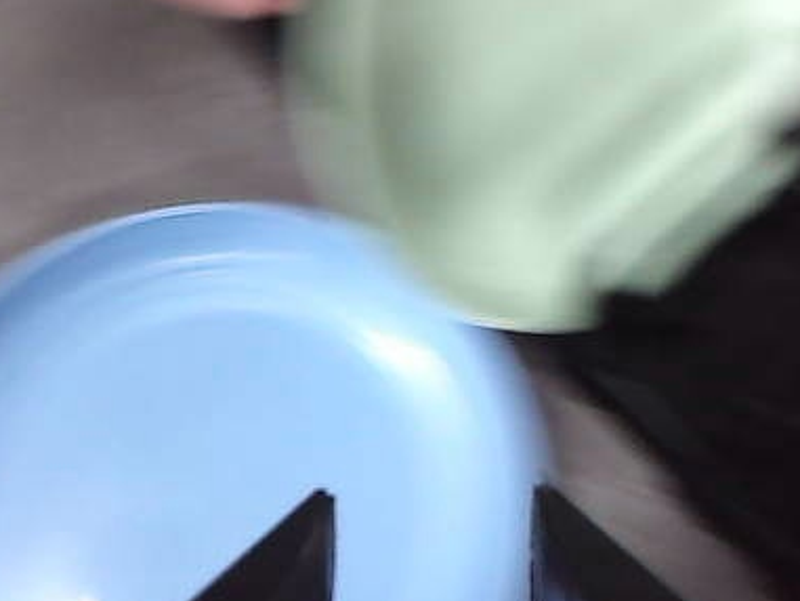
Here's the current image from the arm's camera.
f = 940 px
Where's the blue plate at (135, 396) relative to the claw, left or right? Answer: From what I can see, left.
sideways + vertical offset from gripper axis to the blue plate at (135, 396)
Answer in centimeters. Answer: The gripper should go 9.4 cm to the left and 6.7 cm down.
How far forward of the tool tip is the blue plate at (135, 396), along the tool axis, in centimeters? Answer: Still 16.4 cm.
